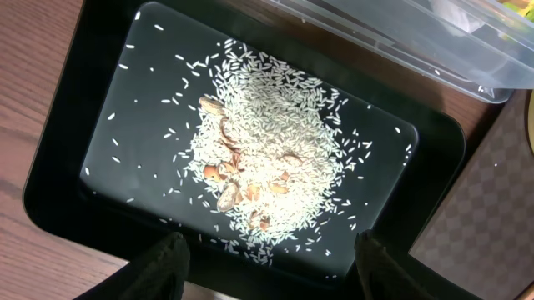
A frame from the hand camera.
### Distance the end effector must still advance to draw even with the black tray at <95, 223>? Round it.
about 0.09 m

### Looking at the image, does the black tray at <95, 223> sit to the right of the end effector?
no

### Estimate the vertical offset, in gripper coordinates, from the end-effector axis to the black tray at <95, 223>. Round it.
down: 0.07 m

